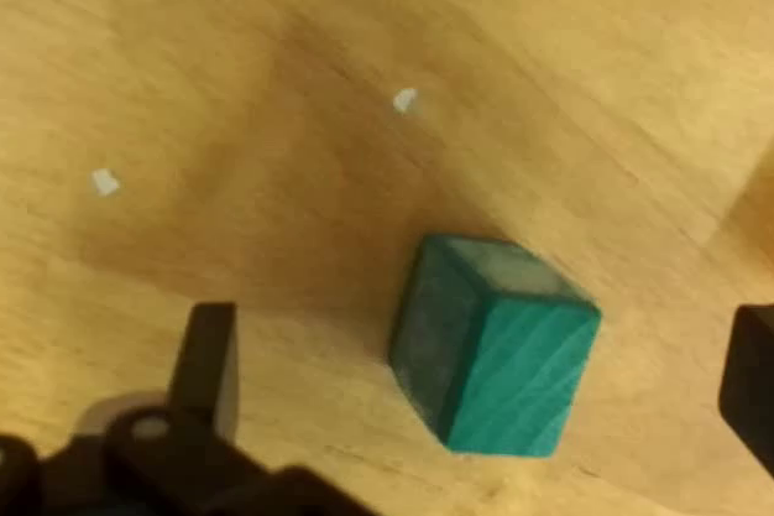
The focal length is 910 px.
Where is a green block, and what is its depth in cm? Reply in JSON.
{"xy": [497, 323], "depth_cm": 16.2}
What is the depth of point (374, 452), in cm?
20.8
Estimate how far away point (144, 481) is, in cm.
10.4
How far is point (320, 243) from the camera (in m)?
0.185
